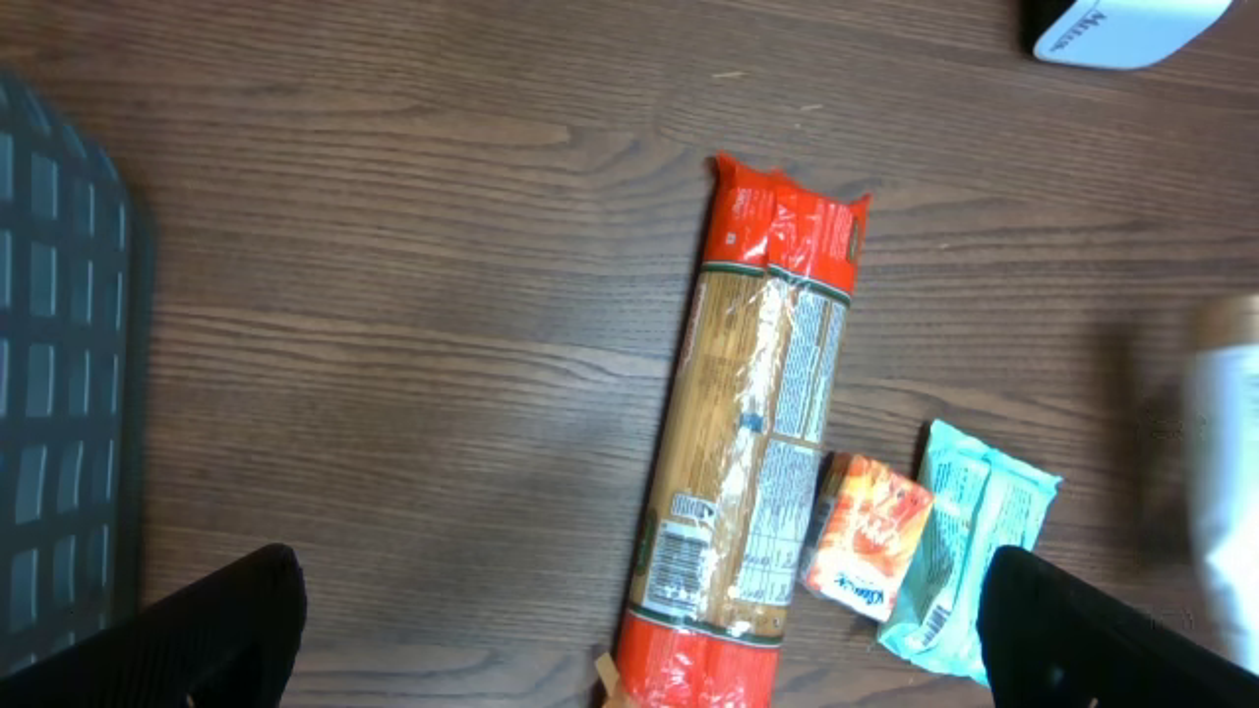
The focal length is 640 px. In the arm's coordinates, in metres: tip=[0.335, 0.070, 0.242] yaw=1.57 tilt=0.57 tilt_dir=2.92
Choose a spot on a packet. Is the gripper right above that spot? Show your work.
Packet: pixel (994, 492)
Where the gripper would land: (567, 465)
Offset right in the image ≈ 0.232 m
Offset up in the image ≈ -0.015 m
Image right, in the arm's axes = (cos(yaw), sin(yaw)) = (cos(1.57), sin(1.57)) = (0.001, 1.000)
Image up, in the arm's axes = (-sin(yaw), cos(yaw)) = (-1.000, 0.001)
Move = offset right · image right + offset up · image up = 0.232 · (0.001, 1.000) + (-0.015) · (-1.000, 0.001) = (0.015, 0.232) m
New position = tip + move = (0.335, 0.070) + (0.015, 0.232) = (0.350, 0.302) m
Length of the move = √(0.015² + 0.232²) = 0.232 m
Lined up (within 0.02 m)? 0.232 ≥ 0.02, so no
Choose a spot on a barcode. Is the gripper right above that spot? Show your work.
Barcode: pixel (675, 579)
Where the gripper would land: (567, 465)
Offset right in the image ≈ 0.053 m
Offset up in the image ≈ -0.054 m
Image right, in the arm's axes = (cos(yaw), sin(yaw)) = (cos(1.57), sin(1.57)) = (0.001, 1.000)
Image up, in the arm's axes = (-sin(yaw), cos(yaw)) = (-1.000, 0.001)
Move = offset right · image right + offset up · image up = 0.053 · (0.001, 1.000) + (-0.054) · (-1.000, 0.001) = (0.054, 0.053) m
New position = tip + move = (0.335, 0.070) + (0.054, 0.053) = (0.389, 0.123) m
Length of the move = √(0.054² + 0.053²) = 0.076 m
Lined up (within 0.02 m)? 0.076 ≥ 0.02, so no
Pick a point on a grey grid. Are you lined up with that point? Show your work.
Grey grid: pixel (63, 195)
Where the gripper would land: (567, 465)
Offset right in the image ≈ -0.204 m
Offset up in the image ≈ 0.111 m
Image right, in the arm's axes = (cos(yaw), sin(yaw)) = (cos(1.57), sin(1.57)) = (0.001, 1.000)
Image up, in the arm's axes = (-sin(yaw), cos(yaw)) = (-1.000, 0.001)
Move = offset right · image right + offset up · image up = -0.204 · (0.001, 1.000) + 0.111 · (-1.000, 0.001) = (-0.111, -0.204) m
New position = tip + move = (0.335, 0.070) + (-0.111, -0.204) = (0.224, -0.134) m
Length of the move = √((-0.111)² + (-0.204)²) = 0.232 m
Lined up (within 0.02 m)? 0.232 ≥ 0.02, so no
